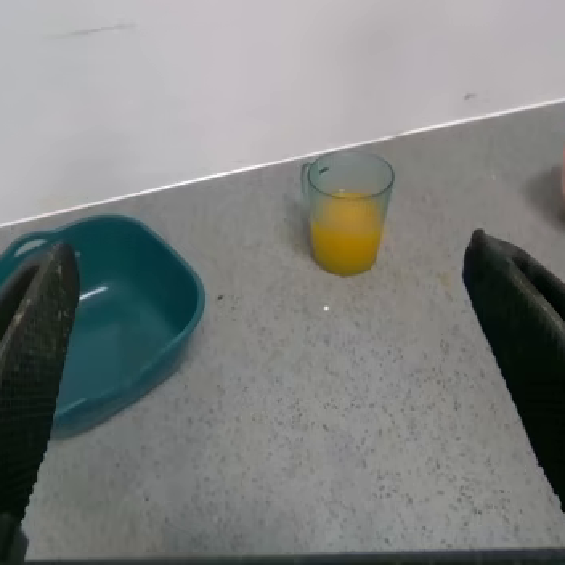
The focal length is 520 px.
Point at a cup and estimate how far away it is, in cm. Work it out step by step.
Location: (347, 212)
Edges: (348, 151), (348, 275)
Apparent size = 275 - 151 = 124 px
Physical size ≈ 12.9 cm
Depth = focal length * physical size / apparent size = 520 * 12.9 / 124 = 54.1 cm
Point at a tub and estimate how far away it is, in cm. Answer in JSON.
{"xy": [127, 317], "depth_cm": 54.6}
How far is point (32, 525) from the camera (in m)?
0.403
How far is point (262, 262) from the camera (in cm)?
58.8
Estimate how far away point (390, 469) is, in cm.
40.7
